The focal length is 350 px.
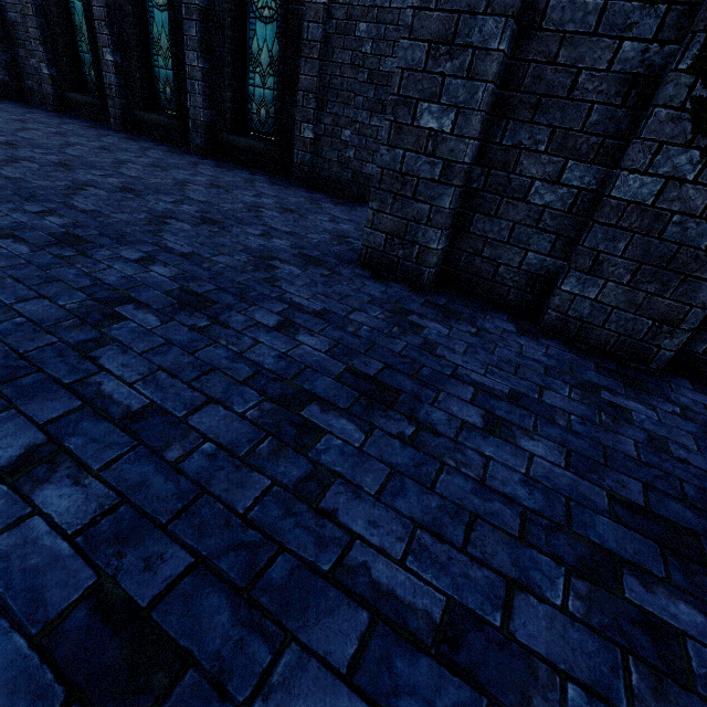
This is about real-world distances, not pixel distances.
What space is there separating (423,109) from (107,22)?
32.6ft

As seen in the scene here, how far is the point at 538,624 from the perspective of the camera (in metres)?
1.18

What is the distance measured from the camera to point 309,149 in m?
7.00

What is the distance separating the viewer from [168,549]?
3.84 ft

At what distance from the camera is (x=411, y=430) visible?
6.07ft

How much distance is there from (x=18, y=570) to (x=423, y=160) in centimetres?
353

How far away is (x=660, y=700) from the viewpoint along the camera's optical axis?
3.50 feet

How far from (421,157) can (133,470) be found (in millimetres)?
3155

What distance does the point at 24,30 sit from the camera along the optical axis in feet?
31.7

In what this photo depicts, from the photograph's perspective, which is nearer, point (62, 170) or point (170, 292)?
point (170, 292)

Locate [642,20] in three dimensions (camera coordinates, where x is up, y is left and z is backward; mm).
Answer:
(2249, -1950, -2387)

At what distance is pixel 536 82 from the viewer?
9.10 feet

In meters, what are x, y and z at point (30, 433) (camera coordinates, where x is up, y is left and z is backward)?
(-0.33, 1.31, -1.43)

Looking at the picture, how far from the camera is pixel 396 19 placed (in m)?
5.52

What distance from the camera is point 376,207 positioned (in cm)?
350

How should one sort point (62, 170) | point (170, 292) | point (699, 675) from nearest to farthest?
1. point (699, 675)
2. point (170, 292)
3. point (62, 170)

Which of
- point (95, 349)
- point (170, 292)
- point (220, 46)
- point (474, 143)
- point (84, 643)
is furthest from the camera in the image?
point (220, 46)

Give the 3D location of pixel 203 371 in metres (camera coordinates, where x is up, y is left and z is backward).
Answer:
(-0.10, 0.82, -1.94)

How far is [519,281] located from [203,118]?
8.18 metres

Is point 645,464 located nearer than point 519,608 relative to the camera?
No

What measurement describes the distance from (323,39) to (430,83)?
473 cm

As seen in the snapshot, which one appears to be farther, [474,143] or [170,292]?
[474,143]

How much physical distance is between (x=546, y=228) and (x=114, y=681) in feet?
12.3
